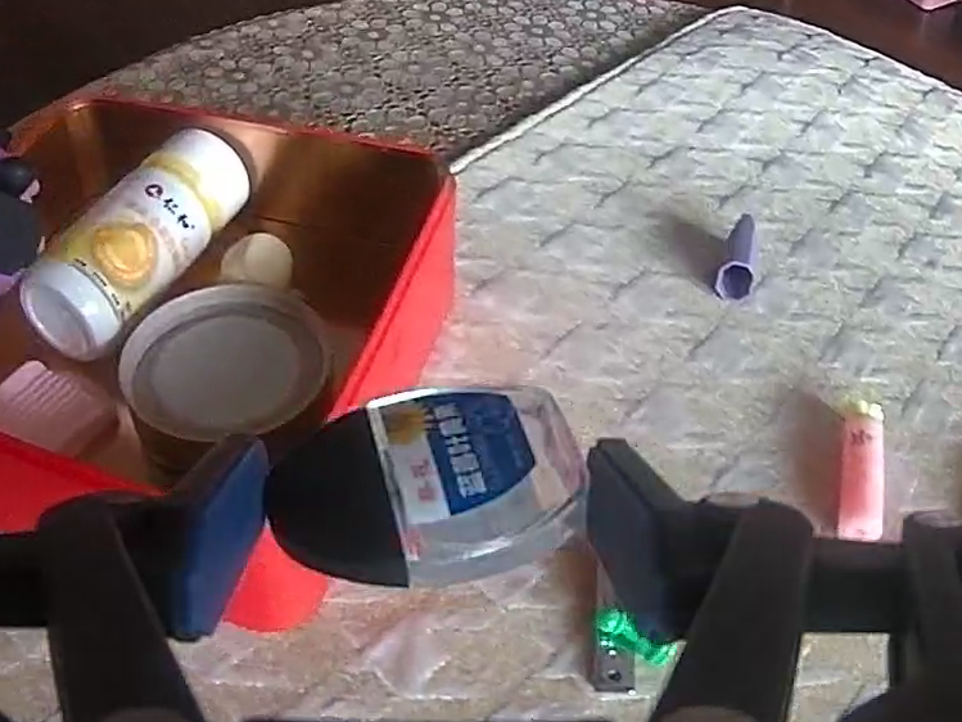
Q: Seen from the camera, in which direction would pushing the purple tube sideways first bring it nearer to the round lid: left or right?
A: Left.
Q: If columns are counted from the image's left edge, is the purple tube's column number minus the round lid's negative or positive?
A: Positive.
